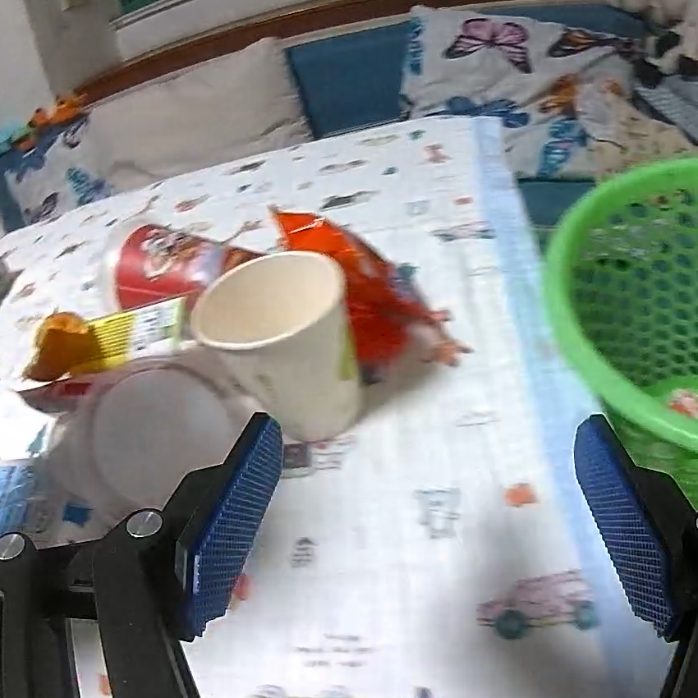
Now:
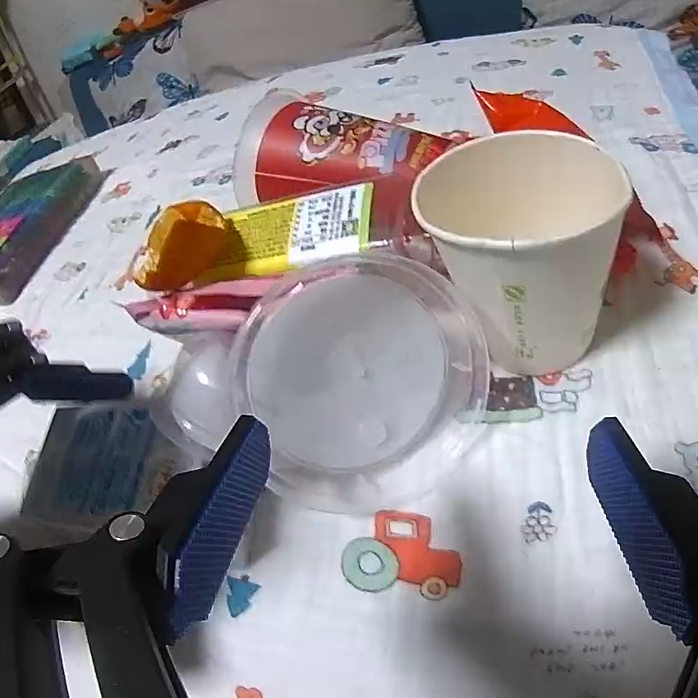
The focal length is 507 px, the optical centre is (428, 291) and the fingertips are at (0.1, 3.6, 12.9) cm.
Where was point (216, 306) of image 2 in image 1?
[77, 392]
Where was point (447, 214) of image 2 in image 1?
[215, 324]
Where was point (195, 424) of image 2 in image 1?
[63, 477]
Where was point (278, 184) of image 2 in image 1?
[131, 295]
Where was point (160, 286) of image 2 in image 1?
[42, 377]
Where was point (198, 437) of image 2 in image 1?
[66, 485]
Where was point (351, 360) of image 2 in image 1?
[165, 433]
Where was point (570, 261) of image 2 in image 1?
[291, 355]
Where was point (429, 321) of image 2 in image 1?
[219, 403]
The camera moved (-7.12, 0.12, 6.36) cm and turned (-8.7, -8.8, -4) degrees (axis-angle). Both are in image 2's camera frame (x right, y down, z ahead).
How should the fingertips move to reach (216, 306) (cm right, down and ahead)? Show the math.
Match in image 1: (77, 392)
Lens distortion: too large to triangulate
Depth by eye ≈ 19.4 cm
Right of the camera ≈ -8.7 cm
Down from the camera ≈ 0.6 cm
Offset = (right, down, depth) - fingertips = (-8.7, 0.6, 19.4) - (0.1, 3.6, 12.9) = (-8.8, -3.0, 6.5) cm
Would the fingertips close on that exact spot? no
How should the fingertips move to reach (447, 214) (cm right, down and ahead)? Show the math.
Match in image 1: (215, 324)
Lens distortion: too large to triangulate
Depth by eye ≈ 18.4 cm
Right of the camera = (x - centre x) × depth / focal length = (447 - 428) × 18.4 / 507 = 0.7 cm
Down from the camera = (y - centre y) × depth / focal length = (214 - 291) × 18.4 / 507 = -2.8 cm
Offset = (right, down, depth) - fingertips = (0.7, -2.8, 18.4) - (0.1, 3.6, 12.9) = (0.6, -6.4, 5.5) cm
Would the fingertips close on that exact spot? no
